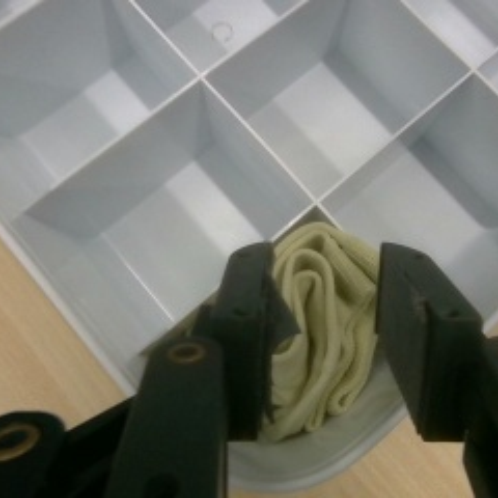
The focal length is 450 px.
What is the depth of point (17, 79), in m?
0.186
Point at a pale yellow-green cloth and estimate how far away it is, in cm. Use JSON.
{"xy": [324, 272], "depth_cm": 13.2}
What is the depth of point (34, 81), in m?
0.192
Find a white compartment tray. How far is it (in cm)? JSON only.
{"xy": [148, 129], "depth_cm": 16.4}
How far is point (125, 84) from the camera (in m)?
0.217
